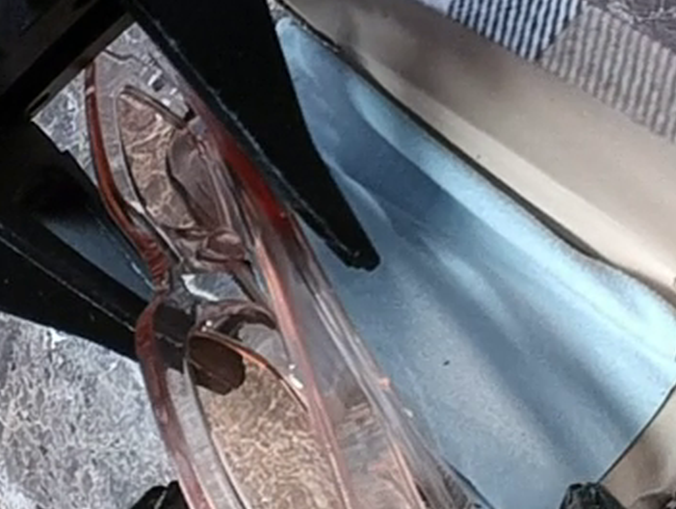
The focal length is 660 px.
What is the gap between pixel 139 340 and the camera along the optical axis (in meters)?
0.105

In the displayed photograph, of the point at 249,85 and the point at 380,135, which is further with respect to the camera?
the point at 380,135

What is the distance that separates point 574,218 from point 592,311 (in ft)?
0.060

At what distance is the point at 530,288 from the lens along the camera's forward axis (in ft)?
0.423

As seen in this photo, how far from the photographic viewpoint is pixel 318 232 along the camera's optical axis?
0.411ft

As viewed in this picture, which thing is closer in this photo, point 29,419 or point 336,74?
point 336,74

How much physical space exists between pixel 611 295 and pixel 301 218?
61mm

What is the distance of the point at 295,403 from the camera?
0.107 metres

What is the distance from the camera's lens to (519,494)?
11.8 cm

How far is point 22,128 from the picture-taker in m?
0.131

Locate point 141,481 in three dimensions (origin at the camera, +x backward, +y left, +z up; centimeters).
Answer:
(-17.9, 5.7, -6.6)

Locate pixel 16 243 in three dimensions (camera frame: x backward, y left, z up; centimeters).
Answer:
(-10.2, 5.4, 0.1)

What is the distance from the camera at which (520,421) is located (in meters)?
0.123

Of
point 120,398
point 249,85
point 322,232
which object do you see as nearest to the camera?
point 249,85

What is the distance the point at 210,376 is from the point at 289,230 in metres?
0.032

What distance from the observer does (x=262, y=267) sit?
12.1 centimetres

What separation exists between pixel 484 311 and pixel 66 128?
20.0 centimetres

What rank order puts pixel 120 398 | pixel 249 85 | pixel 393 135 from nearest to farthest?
1. pixel 249 85
2. pixel 393 135
3. pixel 120 398

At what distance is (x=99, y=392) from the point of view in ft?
0.652

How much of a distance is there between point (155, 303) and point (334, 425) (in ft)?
0.124

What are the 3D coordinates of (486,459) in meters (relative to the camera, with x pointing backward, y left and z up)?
(-0.124, -0.029, -0.041)

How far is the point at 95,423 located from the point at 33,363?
0.044m

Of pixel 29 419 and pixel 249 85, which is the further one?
pixel 29 419
